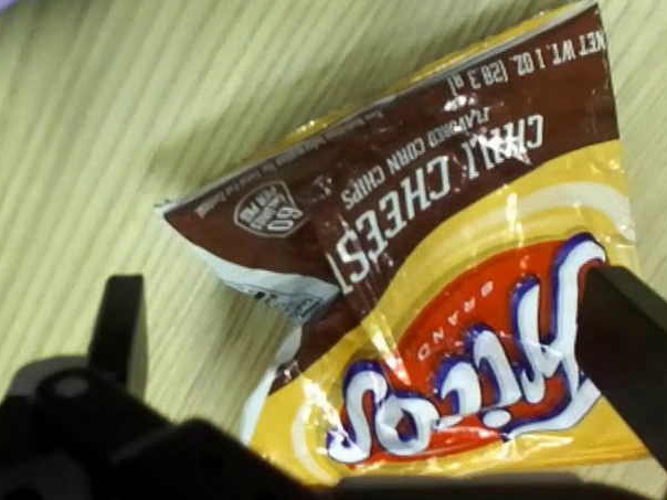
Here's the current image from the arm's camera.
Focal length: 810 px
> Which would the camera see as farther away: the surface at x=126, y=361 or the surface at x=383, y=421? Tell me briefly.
Farther: the surface at x=383, y=421
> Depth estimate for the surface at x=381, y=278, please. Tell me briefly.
Estimated at 198mm.
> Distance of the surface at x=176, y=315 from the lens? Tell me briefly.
Approximately 237mm.
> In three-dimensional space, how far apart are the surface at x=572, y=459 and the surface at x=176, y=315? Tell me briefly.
Straight line: 119mm.
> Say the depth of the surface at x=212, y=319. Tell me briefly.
About 240mm from the camera.
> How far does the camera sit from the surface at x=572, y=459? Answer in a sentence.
Its depth is about 241mm.
